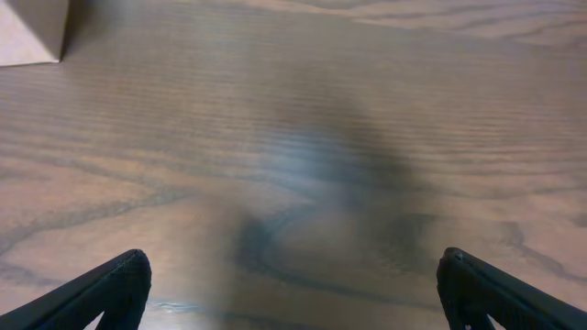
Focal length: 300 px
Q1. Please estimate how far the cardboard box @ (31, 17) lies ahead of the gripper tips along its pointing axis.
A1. roughly 15.0 centimetres

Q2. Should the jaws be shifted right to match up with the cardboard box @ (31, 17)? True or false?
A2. false

